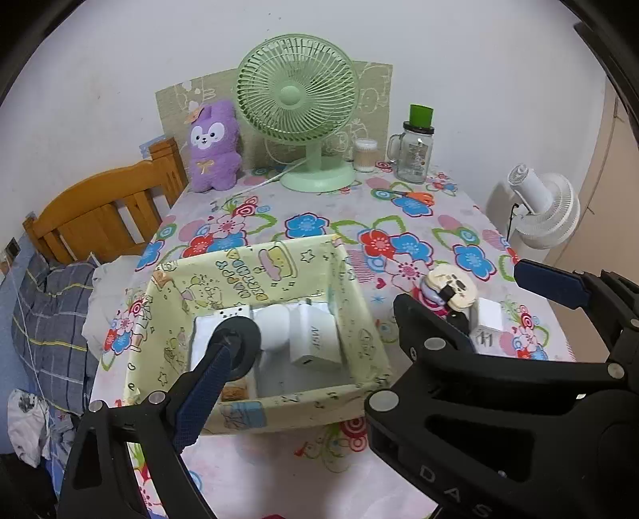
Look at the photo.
1. 80cm — is the green lid at (421, 116) closer than that to the camera? Yes or no?
yes
2. 17cm — is the green desk fan at (298, 95) closer than that to the camera? Yes or no?
no
3. 51cm — is the pale yellow cartoon-print fabric box at (280, 259) closer than that to the camera? Yes or no?
yes
4. 110cm — is the swab tub at (366, 153) closer than that to the camera? Yes or no?
yes
